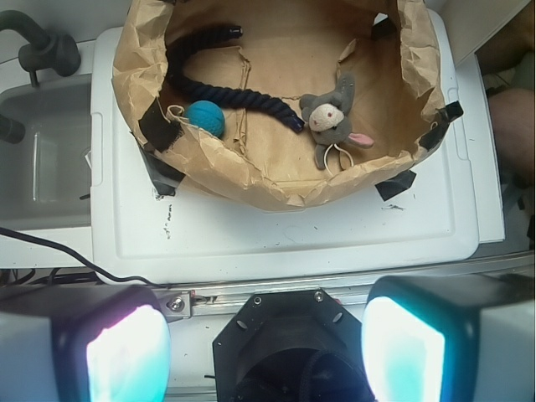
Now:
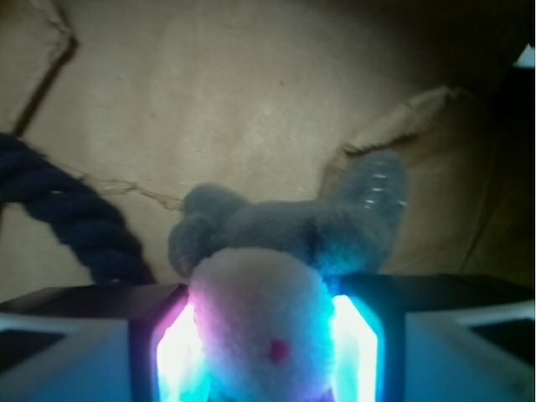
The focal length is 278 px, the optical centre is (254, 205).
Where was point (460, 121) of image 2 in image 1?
[364, 46]
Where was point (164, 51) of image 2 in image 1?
[276, 59]
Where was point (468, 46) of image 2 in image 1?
[359, 25]
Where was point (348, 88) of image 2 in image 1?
[330, 50]
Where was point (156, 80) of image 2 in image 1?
[277, 68]
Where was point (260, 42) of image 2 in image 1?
[301, 47]
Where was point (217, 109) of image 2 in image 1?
[297, 69]
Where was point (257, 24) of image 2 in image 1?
[298, 43]
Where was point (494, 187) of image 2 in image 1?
[382, 59]
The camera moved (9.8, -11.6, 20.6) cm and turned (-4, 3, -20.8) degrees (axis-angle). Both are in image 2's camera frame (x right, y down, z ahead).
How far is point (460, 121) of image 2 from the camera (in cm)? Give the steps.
Match in image 1: (364, 46)
Lens distortion: too large to triangulate
Depth by eye ~ 8.4 cm
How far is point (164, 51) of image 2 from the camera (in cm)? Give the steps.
Match in image 1: (276, 59)
Lens distortion: small
Corrected for the turn = (276, 59) rotated by (4, -3, 20.8) degrees = (318, 50)
Shift in x = 318 - 164 = 154 px
Pixels from centre = 318 - 254 = 64 px
Depth = (focal length * move right - pixels from centre * move ahead) / shift = (278 * 9.8 - 64 * 20.6) / 154 = (2724.4 - 1318.4) / 154 = 1406 / 154 = 9.1 cm
